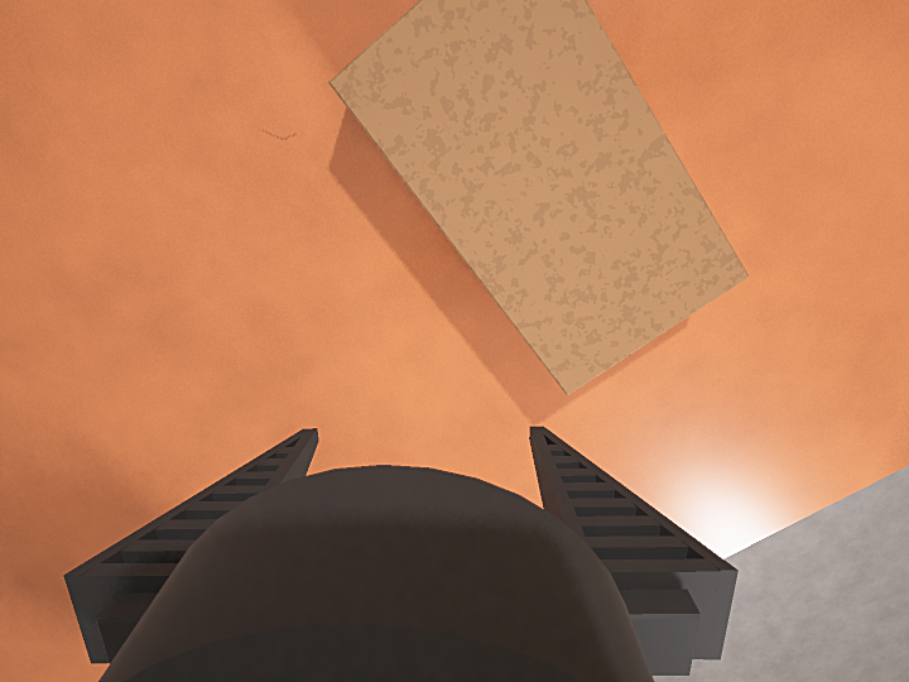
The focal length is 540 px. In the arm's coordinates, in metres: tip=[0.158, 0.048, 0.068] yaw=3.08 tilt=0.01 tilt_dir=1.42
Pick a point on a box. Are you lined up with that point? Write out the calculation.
Box: at (543, 173)
Where the gripper would land: (436, 326)
Gap right in the image ≈ 0.039 m
Gap up in the image ≈ 0.068 m
Image right, in the arm's axes = (cos(yaw), sin(yaw)) = (cos(3.08), sin(3.08)) = (-0.998, 0.062)
Image up, in the arm's axes = (-sin(yaw), cos(yaw)) = (-0.062, -0.998)
Move = gap right × image right + gap up × image up = 0.039 × (-0.998, 0.062) + 0.068 × (-0.062, -0.998) = (-0.043, -0.065) m
Goal = tip + move = (0.158, 0.048) + (-0.043, -0.065) = (0.115, -0.017) m
Length of the move = √((-0.043)² + (-0.065)²) = 0.078 m
Lined up (within 0.02 m)? 0.078 ≥ 0.02, so no
